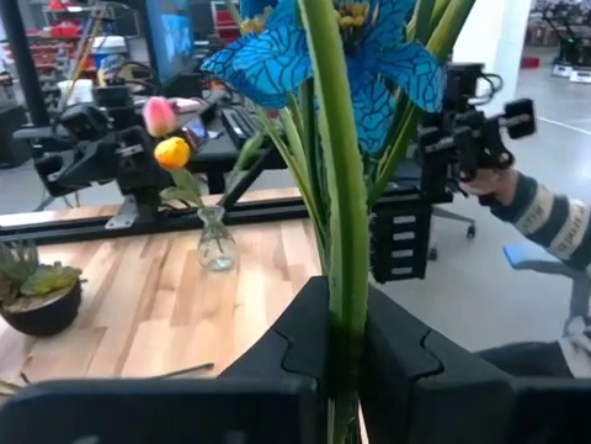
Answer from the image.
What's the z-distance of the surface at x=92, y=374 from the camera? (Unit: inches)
21
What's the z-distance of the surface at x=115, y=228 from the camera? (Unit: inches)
34
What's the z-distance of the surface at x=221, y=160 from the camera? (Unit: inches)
51
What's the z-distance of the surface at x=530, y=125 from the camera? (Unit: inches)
27
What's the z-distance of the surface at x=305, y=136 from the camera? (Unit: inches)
4
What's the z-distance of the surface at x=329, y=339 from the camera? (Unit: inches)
3
